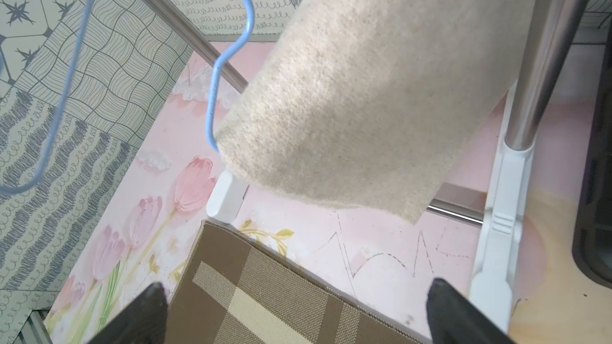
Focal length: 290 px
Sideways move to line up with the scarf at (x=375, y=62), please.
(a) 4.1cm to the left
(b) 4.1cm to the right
b

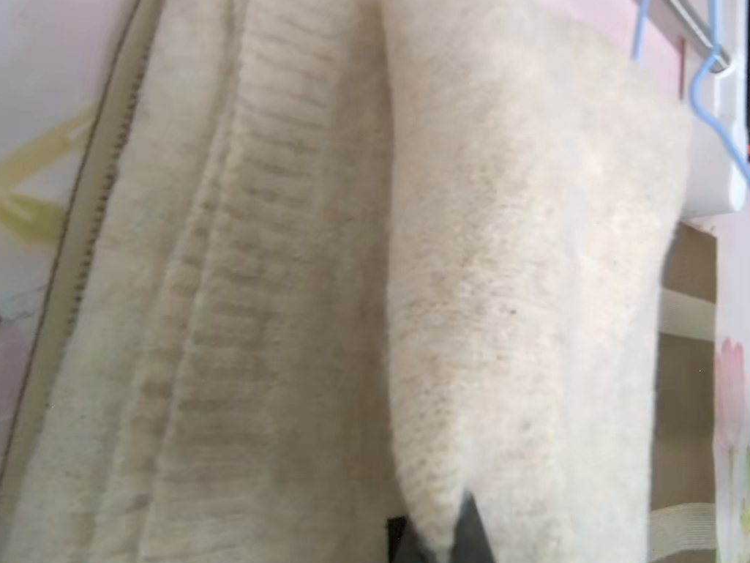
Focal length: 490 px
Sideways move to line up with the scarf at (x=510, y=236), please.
1.3cm to the right.

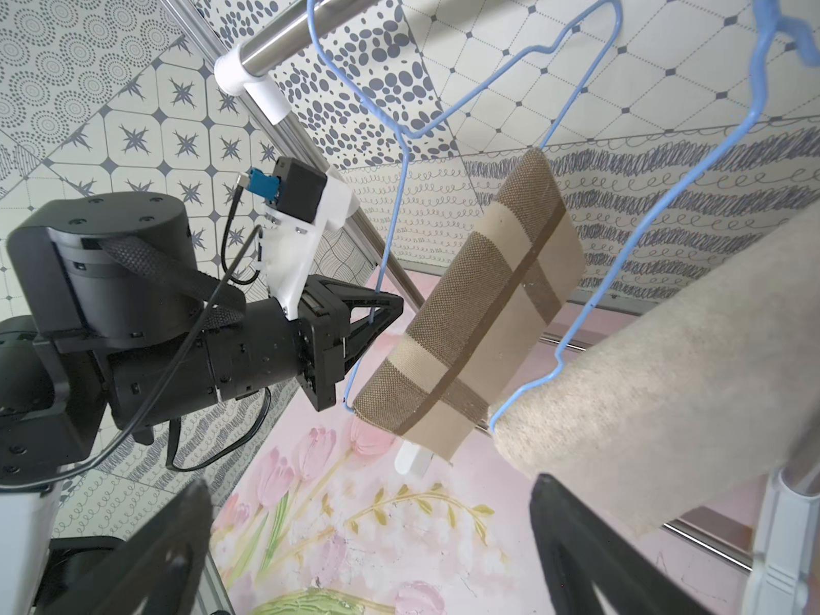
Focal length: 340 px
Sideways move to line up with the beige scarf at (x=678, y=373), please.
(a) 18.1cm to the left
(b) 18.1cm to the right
b

